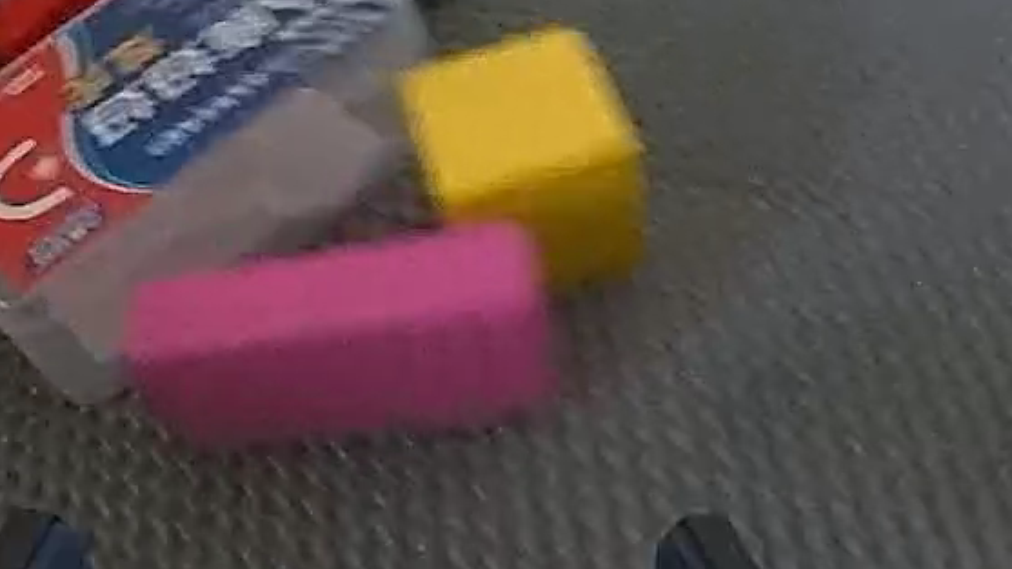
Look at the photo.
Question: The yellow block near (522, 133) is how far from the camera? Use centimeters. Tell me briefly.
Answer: Approximately 16.7 centimetres.

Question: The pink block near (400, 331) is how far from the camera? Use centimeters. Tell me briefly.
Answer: Approximately 15.1 centimetres.

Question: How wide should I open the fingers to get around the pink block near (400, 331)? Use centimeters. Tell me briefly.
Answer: Approximately 2.7 centimetres.

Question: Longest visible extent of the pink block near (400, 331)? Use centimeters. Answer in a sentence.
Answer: I'd guess 6.1 centimetres.

